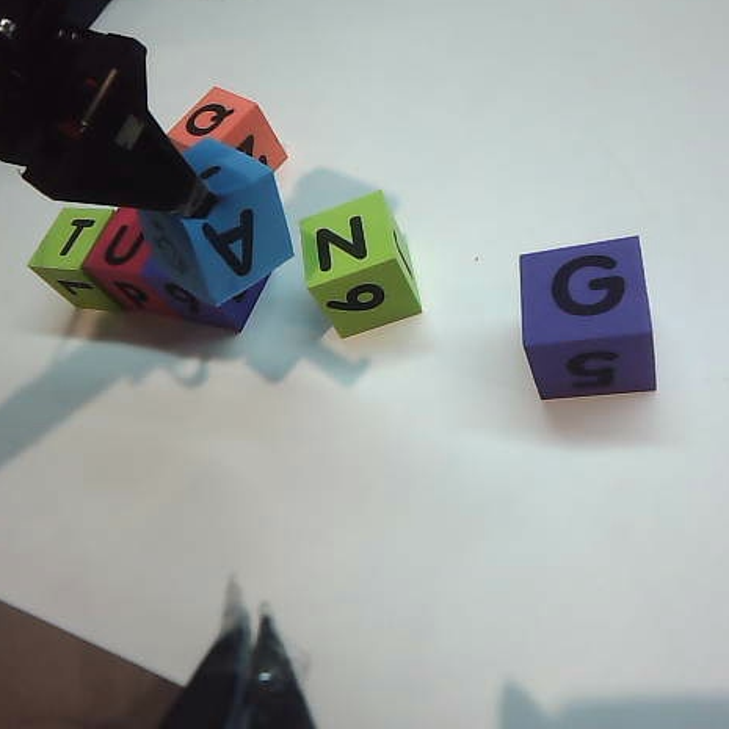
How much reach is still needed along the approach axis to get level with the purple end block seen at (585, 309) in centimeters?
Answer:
21 centimetres
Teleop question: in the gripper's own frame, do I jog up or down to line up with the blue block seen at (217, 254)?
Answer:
down
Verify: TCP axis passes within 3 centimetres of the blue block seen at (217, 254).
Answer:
no
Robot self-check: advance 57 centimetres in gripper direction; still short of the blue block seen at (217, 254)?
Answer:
no
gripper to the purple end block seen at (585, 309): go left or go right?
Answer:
right
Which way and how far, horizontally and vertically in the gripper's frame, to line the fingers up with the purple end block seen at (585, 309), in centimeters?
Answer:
right 12 centimetres and down 6 centimetres
